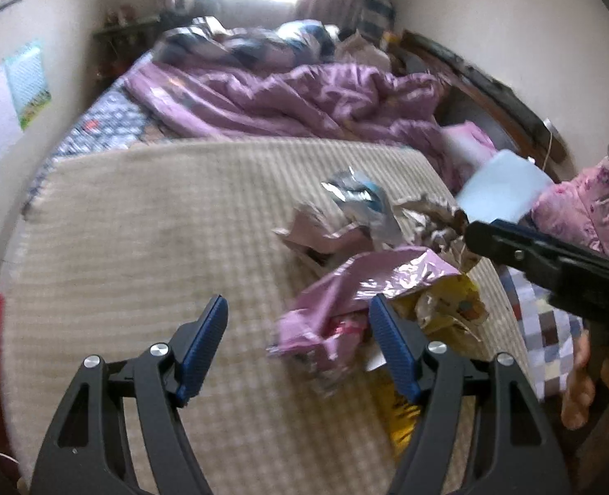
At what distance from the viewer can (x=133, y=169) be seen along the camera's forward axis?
0.211m

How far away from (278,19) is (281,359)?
2.828 meters

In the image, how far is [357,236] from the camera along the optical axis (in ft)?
0.573

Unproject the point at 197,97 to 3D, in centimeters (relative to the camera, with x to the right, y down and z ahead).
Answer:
(-43.4, -60.2, 83.3)

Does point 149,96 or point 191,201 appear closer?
point 191,201

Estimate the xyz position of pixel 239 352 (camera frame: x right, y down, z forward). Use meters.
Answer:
(-0.042, 0.069, 0.153)

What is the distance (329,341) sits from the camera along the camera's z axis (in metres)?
0.139

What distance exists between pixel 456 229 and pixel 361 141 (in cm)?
77.5

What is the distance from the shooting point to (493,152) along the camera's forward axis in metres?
0.893

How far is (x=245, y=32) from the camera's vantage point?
101.4 cm

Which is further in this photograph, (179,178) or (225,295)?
(179,178)

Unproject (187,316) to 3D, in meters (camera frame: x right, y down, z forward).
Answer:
(-0.080, 0.048, 0.156)

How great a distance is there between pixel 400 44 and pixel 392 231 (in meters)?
2.424

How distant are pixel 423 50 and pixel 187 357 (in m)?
2.277

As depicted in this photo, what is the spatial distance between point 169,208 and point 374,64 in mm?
1399

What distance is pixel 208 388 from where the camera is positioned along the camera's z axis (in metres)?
0.134

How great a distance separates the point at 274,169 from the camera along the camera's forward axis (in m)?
0.251

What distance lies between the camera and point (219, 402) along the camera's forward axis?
13.1 cm

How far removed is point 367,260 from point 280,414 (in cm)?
11.7

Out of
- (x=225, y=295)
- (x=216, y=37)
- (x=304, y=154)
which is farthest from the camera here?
(x=216, y=37)

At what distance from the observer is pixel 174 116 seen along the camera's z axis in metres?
0.767

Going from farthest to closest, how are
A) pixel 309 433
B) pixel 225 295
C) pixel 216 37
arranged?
pixel 216 37 → pixel 225 295 → pixel 309 433

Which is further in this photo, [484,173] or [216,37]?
[216,37]
